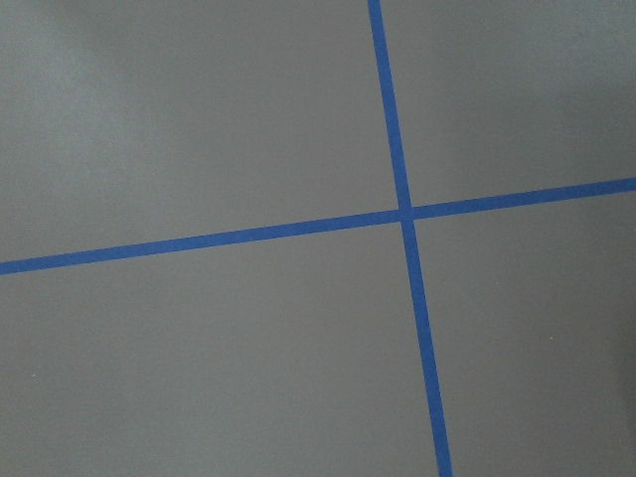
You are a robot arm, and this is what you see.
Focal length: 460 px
**Question:** How far is the spot at (x=301, y=403) from where the picture was taken?
**Answer:** 13.5 inches

**Question:** distance camera the spot at (x=219, y=87)
**Answer:** 14.8 inches

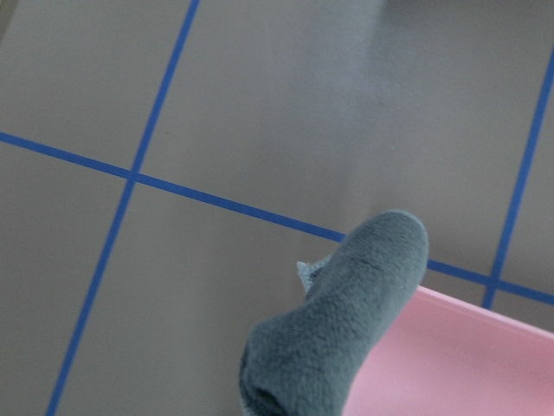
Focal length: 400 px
**Question:** How far is the spot at (x=531, y=42) from where the picture was taken?
**Answer:** 17.0 inches

**Question:** distance camera the spot at (x=222, y=101)
**Answer:** 17.6 inches

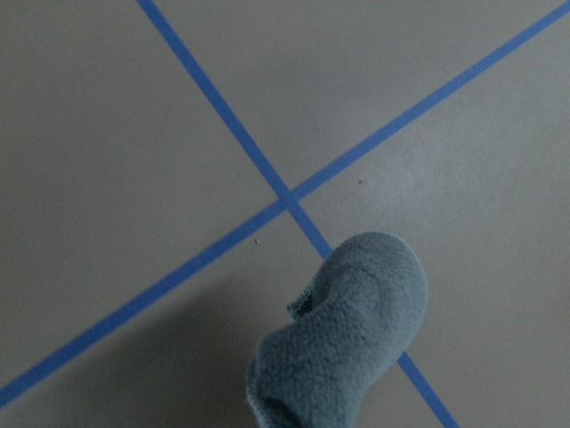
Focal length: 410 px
**Question:** How far is the spot at (x=150, y=233) from where the picture was taken?
**Answer:** 11.0 inches

**Question:** distance camera the spot at (x=403, y=149)
**Answer:** 13.2 inches

